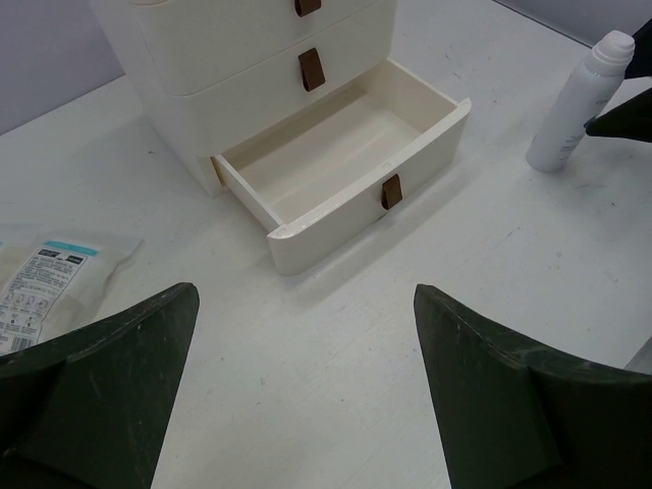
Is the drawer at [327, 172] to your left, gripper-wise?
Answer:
Nope
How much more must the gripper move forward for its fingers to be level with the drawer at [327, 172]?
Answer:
29.6 cm
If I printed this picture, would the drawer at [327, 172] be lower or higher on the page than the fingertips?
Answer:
Higher
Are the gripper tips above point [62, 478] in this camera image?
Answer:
Yep
